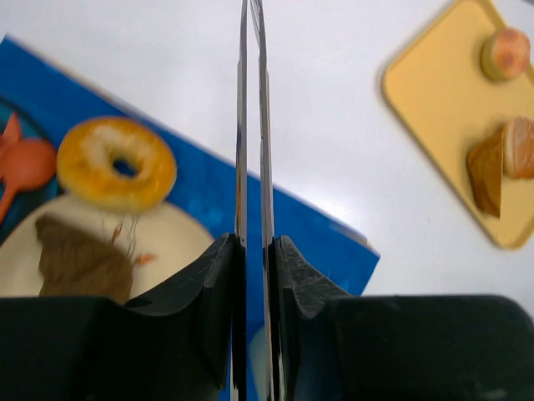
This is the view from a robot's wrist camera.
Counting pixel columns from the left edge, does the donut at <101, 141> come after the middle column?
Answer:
no
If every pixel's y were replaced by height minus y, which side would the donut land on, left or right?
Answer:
left
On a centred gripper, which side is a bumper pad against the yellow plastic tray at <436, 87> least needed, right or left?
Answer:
left
